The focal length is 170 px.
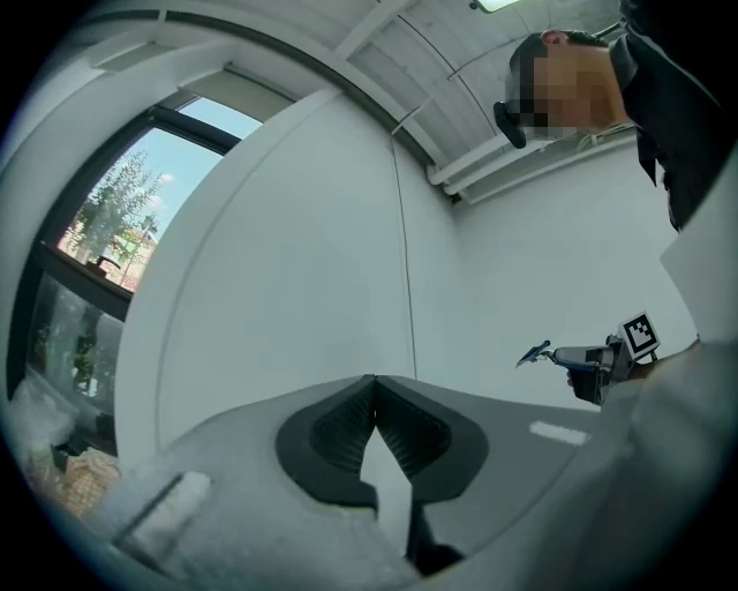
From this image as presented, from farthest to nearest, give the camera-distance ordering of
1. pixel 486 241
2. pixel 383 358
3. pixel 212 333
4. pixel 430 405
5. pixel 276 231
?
1. pixel 486 241
2. pixel 383 358
3. pixel 276 231
4. pixel 212 333
5. pixel 430 405

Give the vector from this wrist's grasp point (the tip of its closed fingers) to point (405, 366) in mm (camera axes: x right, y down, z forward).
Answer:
(111, 223, 488)

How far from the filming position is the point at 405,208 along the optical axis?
890mm

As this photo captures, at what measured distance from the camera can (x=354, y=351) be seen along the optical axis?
1.564 feet

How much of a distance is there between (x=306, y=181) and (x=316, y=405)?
2.028 ft

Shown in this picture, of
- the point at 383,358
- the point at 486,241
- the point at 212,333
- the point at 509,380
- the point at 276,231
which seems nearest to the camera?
the point at 212,333

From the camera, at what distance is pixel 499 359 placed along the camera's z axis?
0.956 metres

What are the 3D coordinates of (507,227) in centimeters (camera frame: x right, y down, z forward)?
(111.8, -51.9, 118.1)

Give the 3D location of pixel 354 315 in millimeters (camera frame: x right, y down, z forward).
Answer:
(-53, 74, 507)

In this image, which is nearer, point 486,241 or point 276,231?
point 276,231

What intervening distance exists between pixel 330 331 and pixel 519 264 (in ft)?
4.463

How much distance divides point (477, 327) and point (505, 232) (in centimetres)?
81.4

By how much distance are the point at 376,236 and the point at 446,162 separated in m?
1.249

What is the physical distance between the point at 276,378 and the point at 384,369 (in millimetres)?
327

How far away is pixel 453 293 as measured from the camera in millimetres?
1045

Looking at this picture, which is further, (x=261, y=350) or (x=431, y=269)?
(x=431, y=269)

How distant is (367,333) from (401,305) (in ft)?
0.686

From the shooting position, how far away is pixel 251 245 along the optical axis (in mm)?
355

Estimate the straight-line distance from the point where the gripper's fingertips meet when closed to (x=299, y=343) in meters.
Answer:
0.337

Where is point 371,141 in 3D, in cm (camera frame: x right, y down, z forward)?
(-0.4, -90.2, 86.2)

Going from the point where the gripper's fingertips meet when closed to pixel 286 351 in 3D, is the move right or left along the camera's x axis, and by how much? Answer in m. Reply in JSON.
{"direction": "left", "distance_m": 0.203}

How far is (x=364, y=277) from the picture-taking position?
57.0 cm

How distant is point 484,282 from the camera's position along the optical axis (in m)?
1.215

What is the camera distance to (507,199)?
1.229 meters

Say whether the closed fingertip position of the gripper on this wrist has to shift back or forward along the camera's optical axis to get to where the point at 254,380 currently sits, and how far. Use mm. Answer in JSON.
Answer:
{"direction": "forward", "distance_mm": 185}

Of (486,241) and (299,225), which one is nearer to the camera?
(299,225)

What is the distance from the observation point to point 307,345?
39.6cm
